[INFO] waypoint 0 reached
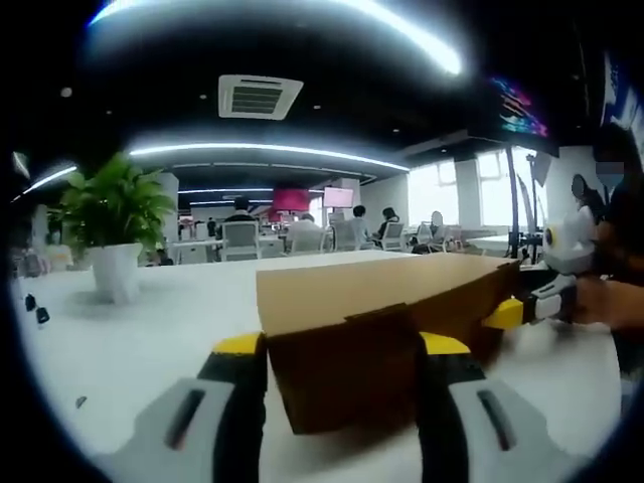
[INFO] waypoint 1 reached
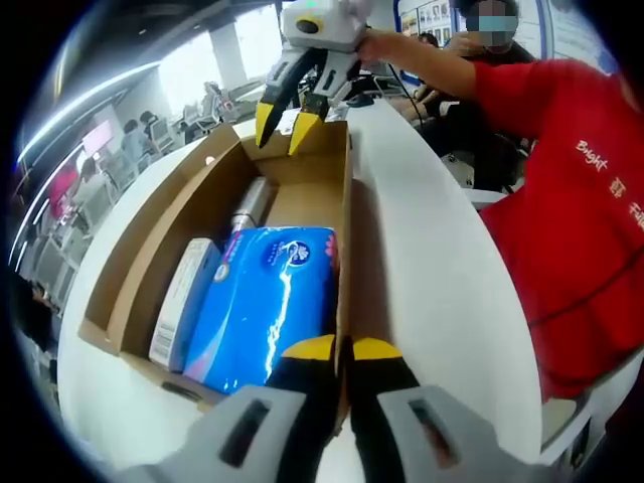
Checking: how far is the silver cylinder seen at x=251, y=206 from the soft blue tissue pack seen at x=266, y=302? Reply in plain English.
A straight line from the silver cylinder seen at x=251, y=206 to the soft blue tissue pack seen at x=266, y=302 would be 0.16 m long.
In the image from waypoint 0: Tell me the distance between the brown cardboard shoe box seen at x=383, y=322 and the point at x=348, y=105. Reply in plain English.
As the crow flies, the brown cardboard shoe box seen at x=383, y=322 to the point at x=348, y=105 is 3.25 m.
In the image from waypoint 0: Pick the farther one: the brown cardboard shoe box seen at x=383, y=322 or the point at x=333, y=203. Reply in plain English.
Between the brown cardboard shoe box seen at x=383, y=322 and the point at x=333, y=203, the greater distance from the camera belongs to the point at x=333, y=203.
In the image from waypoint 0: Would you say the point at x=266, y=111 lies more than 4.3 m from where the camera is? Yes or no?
no
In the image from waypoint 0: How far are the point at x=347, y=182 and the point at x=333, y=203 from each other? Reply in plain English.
distance from the point at x=347, y=182 to the point at x=333, y=203 is roughly 2.50 m
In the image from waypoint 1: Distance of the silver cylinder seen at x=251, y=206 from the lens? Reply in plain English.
The distance from the camera to the silver cylinder seen at x=251, y=206 is 0.25 m.
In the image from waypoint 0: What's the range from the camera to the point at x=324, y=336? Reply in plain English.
Along the camera's viewing axis, the point at x=324, y=336 is 0.09 m out.
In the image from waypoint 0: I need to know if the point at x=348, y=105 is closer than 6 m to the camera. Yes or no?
yes
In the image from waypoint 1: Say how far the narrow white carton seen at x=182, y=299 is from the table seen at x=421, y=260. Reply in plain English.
Measured in 3D, the distance from the narrow white carton seen at x=182, y=299 to the table seen at x=421, y=260 is 0.22 m.
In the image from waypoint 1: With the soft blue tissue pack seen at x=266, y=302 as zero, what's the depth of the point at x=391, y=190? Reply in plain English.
From the viewpoint, the point at x=391, y=190 is farther than the soft blue tissue pack seen at x=266, y=302 by approximately 0.15 m.
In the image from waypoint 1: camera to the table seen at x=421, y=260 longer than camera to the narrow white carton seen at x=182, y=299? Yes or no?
yes
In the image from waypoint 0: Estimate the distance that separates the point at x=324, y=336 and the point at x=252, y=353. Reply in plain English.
The point at x=324, y=336 and the point at x=252, y=353 are 0.04 m apart.
